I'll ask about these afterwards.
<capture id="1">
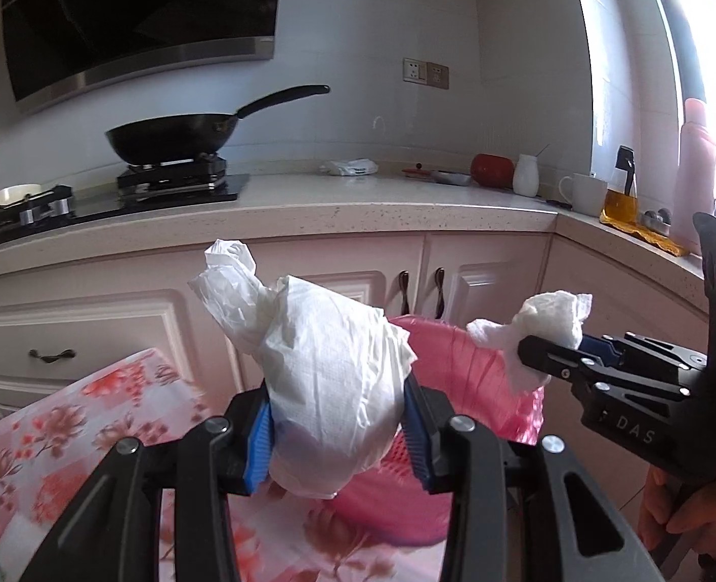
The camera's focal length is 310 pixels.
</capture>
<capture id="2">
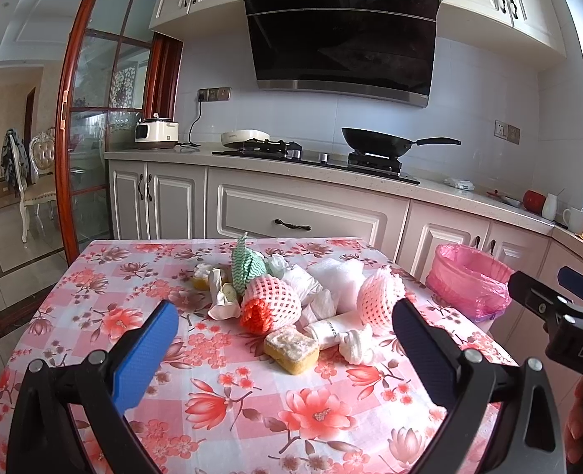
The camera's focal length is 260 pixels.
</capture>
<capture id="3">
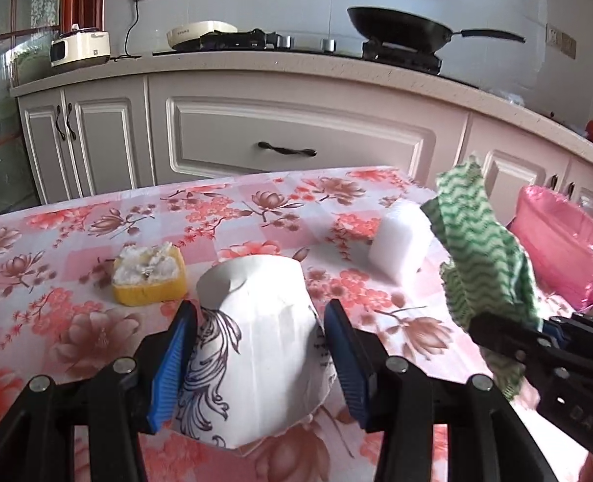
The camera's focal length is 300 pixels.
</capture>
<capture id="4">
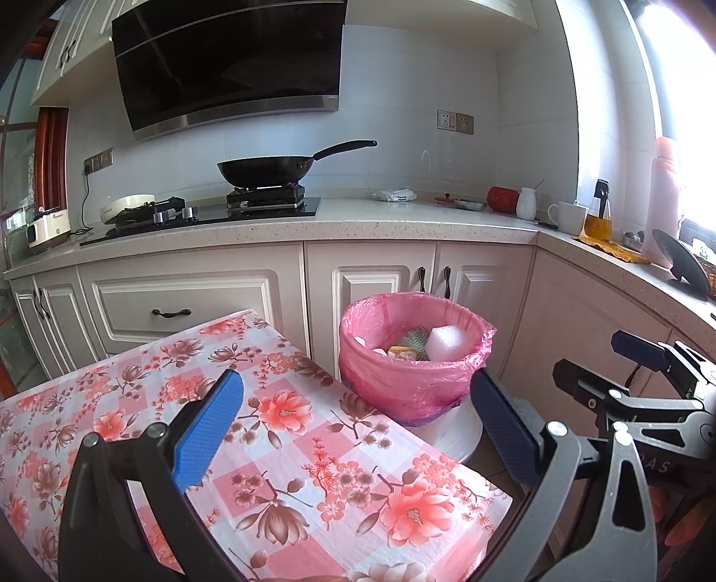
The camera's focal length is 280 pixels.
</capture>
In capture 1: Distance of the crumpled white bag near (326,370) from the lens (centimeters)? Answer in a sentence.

Along the camera's viewing axis, the crumpled white bag near (326,370) is 9.7 cm out.

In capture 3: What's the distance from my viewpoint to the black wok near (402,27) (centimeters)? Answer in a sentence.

Measured from the camera, the black wok near (402,27) is 57.5 cm away.

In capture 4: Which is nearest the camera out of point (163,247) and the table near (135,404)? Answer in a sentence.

From the camera's viewpoint, the closer of point (163,247) and the table near (135,404) is the table near (135,404).

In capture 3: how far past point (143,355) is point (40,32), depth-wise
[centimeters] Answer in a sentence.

The depth of point (40,32) exceeds that of point (143,355) by 70.4 cm.

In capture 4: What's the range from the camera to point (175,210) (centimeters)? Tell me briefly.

Measured from the camera, point (175,210) is 78.6 cm away.

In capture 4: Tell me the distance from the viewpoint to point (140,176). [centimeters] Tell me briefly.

The depth at point (140,176) is 90.2 cm.

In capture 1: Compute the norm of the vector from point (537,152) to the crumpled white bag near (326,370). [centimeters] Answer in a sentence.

The actual distance between point (537,152) and the crumpled white bag near (326,370) is close to 95.7 cm.

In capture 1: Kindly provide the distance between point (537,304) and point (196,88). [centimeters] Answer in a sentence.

A straight line from point (537,304) to point (196,88) would be 98.3 cm long.

